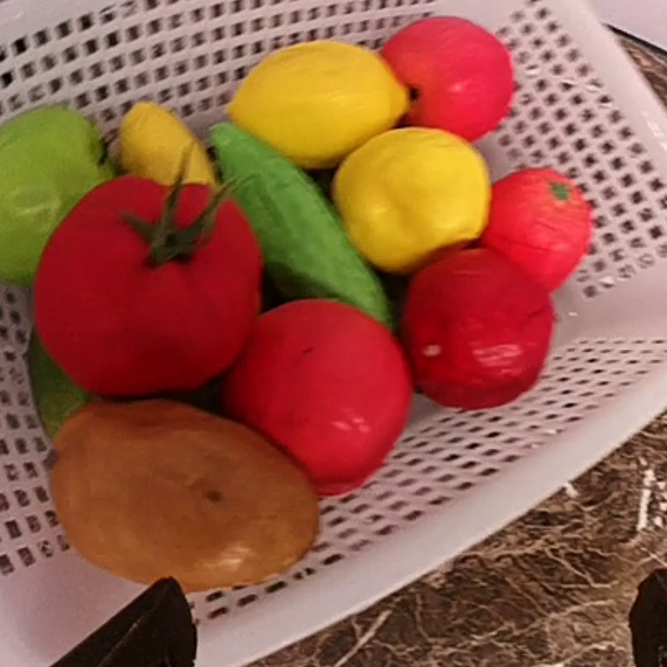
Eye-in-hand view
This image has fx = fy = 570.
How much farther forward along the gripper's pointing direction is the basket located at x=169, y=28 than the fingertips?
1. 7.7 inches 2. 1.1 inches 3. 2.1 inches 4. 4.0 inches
1.
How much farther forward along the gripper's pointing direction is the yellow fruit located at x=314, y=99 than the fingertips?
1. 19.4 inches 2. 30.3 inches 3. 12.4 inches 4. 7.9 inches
4.
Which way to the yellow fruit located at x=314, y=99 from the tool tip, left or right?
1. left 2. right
1.
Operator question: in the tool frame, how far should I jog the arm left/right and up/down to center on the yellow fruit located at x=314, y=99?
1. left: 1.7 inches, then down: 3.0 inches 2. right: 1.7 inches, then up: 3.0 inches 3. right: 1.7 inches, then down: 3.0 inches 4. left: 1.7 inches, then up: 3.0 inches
4.
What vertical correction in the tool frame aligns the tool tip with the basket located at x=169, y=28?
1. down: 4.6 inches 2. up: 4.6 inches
2.
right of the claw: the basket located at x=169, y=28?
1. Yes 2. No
2.
